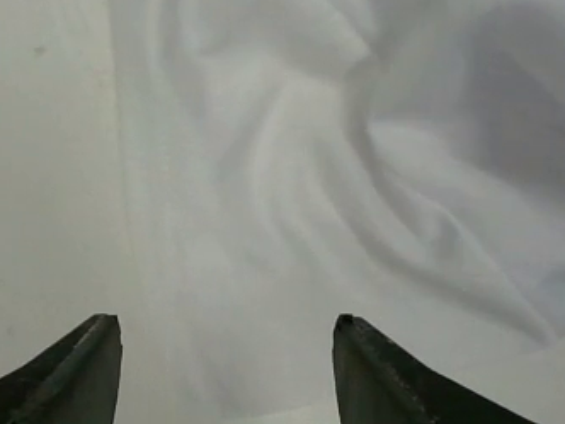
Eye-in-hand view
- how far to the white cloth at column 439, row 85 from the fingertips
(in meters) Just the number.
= 0.114
